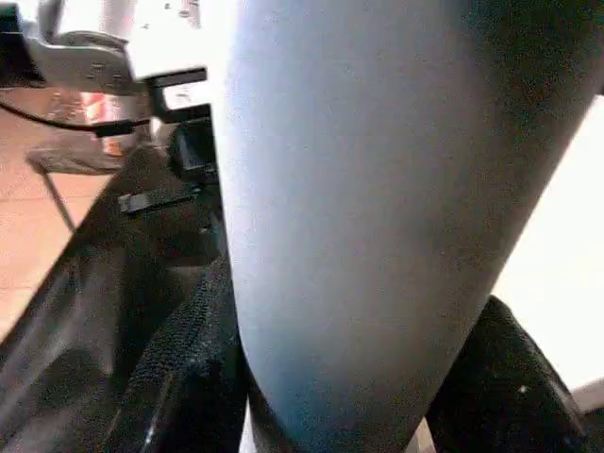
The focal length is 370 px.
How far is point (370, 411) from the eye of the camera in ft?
0.22

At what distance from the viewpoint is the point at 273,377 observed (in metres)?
0.07

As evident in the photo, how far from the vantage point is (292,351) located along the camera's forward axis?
0.204ft

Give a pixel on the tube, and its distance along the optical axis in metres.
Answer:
(358,189), 0.045 metres

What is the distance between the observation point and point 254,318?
64 millimetres

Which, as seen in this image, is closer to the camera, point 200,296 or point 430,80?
point 430,80

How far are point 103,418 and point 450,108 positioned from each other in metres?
0.16

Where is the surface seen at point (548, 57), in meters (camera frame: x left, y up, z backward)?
(-0.024, 0.017, -0.036)

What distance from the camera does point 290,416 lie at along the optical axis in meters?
0.07

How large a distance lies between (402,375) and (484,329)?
21mm

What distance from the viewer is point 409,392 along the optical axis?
6.5 cm

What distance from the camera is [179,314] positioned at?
73 mm

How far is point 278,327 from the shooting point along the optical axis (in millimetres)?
61

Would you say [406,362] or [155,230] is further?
[155,230]

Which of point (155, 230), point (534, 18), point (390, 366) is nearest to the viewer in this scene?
point (534, 18)

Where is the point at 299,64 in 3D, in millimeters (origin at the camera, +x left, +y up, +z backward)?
(0, 18, -40)

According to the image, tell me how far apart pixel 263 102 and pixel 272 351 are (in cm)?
4.2

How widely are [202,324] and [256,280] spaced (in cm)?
1.8
